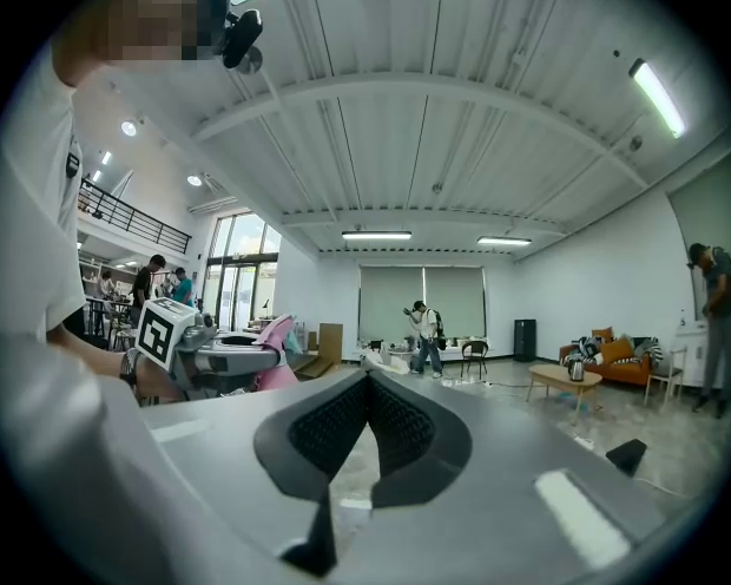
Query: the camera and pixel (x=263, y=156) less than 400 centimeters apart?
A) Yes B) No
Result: A)
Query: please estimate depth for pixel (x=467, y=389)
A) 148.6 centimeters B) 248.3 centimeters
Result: B)
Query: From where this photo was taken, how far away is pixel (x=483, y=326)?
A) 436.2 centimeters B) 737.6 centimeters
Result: A)
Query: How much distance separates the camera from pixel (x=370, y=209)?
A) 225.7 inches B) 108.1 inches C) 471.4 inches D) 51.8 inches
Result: B)
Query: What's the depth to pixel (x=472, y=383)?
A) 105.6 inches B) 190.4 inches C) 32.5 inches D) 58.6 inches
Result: A)
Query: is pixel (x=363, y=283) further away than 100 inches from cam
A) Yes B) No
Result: A)
